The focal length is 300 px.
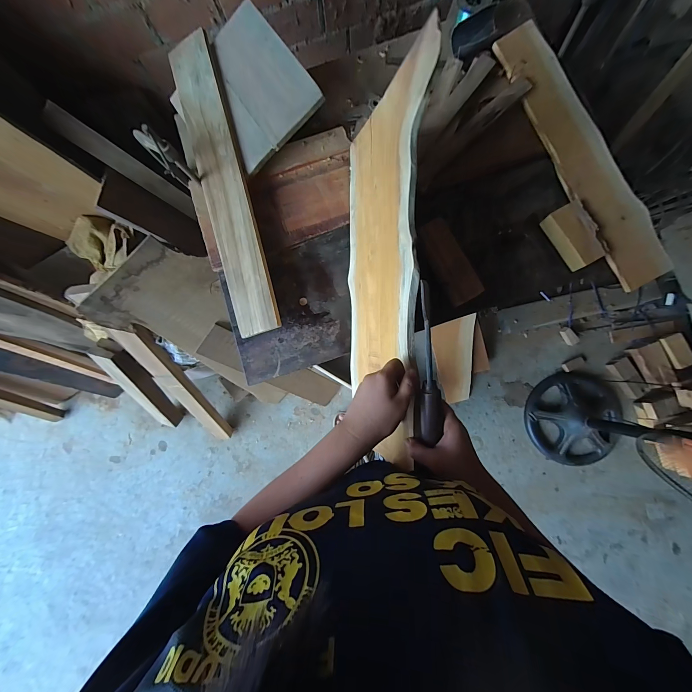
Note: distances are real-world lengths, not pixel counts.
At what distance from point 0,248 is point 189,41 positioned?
35.68 inches

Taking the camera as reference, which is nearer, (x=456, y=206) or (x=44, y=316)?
(x=456, y=206)

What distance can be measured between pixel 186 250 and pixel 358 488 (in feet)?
3.482

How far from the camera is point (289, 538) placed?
23.4cm

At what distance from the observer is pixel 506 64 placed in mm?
642

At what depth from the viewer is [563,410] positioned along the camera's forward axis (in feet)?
4.098

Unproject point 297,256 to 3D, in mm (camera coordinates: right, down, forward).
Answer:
(-111, -204, 672)

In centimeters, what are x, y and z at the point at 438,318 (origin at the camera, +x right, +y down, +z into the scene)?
(19.6, -5.9, 62.5)

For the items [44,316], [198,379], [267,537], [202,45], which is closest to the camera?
[267,537]

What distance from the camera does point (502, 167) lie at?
63.9 cm

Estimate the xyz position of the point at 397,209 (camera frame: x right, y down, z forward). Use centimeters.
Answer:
(8.1, -21.4, 46.4)

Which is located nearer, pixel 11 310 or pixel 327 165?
pixel 327 165

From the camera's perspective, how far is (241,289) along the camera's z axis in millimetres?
633

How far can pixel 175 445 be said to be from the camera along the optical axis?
1406 millimetres

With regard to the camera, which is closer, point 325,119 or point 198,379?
point 325,119

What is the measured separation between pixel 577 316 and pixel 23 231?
2.203 metres

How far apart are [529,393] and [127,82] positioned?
1.838 metres

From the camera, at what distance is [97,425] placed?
4.834 ft

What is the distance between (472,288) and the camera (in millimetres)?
597

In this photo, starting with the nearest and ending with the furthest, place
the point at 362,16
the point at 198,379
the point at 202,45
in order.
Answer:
the point at 202,45 → the point at 362,16 → the point at 198,379

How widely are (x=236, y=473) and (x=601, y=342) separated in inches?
70.26

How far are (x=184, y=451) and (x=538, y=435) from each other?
1.629 meters

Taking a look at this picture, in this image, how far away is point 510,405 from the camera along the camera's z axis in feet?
4.447
